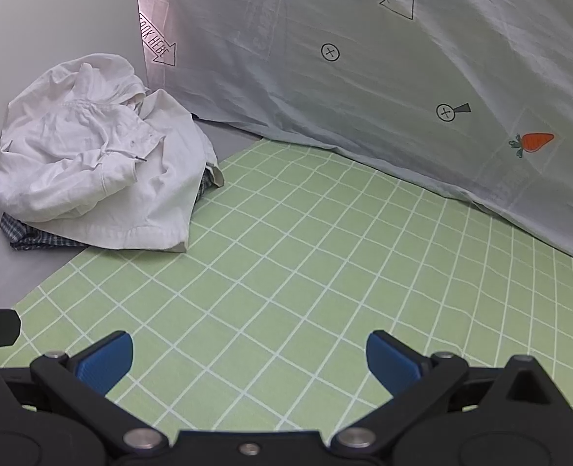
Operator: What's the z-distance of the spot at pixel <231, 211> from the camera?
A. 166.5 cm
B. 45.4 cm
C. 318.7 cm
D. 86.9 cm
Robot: B.
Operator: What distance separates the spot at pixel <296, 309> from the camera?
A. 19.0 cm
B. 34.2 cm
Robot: B.
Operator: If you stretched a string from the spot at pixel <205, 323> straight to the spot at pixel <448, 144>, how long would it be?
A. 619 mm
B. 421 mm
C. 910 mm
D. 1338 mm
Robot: B.
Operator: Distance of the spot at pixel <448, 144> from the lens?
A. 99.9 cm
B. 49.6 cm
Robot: B.
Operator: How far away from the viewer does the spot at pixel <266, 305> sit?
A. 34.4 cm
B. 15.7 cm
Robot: A.
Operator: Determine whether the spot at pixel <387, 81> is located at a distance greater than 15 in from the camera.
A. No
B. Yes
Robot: B.
